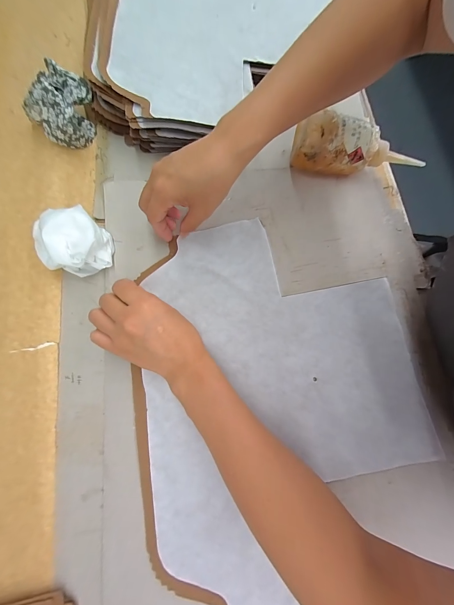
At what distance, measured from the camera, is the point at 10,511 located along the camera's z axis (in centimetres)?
25.3

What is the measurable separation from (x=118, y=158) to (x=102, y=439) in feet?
1.198

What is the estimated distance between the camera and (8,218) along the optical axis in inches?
12.72

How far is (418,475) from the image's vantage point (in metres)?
0.265

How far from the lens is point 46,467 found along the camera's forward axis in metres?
0.263

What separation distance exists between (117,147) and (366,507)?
0.540 m

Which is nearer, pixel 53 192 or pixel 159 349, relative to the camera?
pixel 159 349

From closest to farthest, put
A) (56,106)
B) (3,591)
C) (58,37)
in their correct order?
1. (3,591)
2. (56,106)
3. (58,37)

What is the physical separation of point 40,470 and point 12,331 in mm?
155

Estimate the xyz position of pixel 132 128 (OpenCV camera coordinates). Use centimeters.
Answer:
(-12.0, -22.1, 32.0)

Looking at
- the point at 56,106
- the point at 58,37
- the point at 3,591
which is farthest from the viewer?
the point at 58,37

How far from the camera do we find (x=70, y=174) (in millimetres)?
348

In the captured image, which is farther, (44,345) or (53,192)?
(53,192)

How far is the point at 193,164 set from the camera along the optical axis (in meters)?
0.239

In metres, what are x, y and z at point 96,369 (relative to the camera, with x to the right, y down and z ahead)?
(-0.151, 0.077, 0.292)

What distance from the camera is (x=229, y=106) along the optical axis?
0.326m

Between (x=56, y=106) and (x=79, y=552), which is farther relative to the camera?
(x=56, y=106)

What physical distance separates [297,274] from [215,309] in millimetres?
113

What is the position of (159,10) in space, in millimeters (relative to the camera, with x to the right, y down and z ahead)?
(-93, -402, 345)

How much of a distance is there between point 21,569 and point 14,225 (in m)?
0.373

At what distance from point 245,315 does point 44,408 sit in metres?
0.246

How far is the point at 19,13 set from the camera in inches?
15.77

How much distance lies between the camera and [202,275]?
31.5cm
